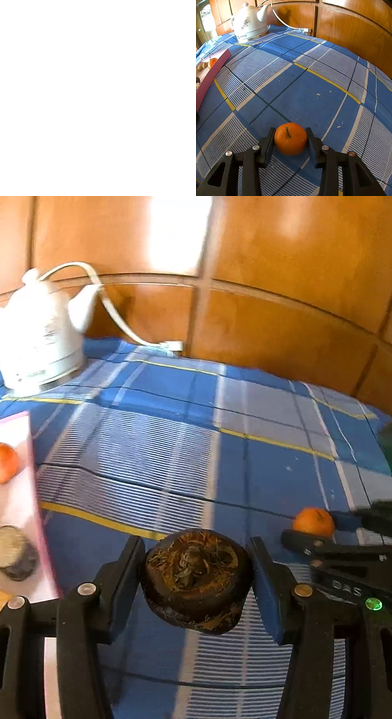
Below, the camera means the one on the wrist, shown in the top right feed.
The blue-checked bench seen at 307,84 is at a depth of 16.7 cm.
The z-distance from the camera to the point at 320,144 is 8.1 cm.
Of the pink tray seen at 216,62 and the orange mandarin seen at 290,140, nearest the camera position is the orange mandarin.
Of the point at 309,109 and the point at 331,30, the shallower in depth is the point at 309,109.
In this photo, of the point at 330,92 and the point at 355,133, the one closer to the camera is the point at 355,133.
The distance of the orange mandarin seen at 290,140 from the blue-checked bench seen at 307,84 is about 10.9 cm.
